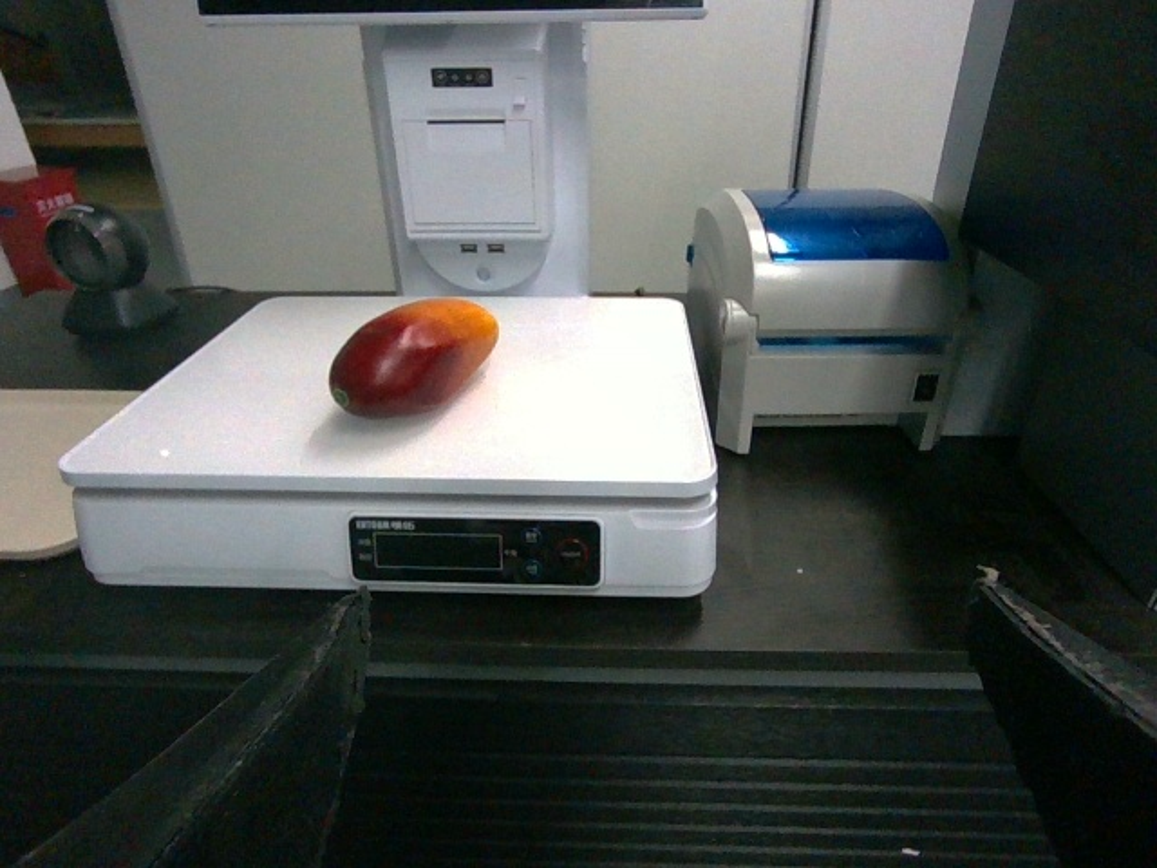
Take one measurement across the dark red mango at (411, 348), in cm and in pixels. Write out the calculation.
True size ≈ 6.3 cm
Opposite edges: (401, 307), (427, 410)
Size in the image = √((427 - 401)² + (410 - 307)²) = 106 px
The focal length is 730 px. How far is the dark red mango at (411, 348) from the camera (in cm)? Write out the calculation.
Distance from the camera = focal length · true size / size in the image = 730 · 6.3 / 106 = 43.4 cm
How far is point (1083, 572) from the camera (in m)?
0.441
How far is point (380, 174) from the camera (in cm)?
65.3
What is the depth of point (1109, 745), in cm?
7.4
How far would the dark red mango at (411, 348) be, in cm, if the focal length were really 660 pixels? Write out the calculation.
Distance from the camera = focal length · true size / size in the image = 660 · 6.3 / 106 = 39.2 cm
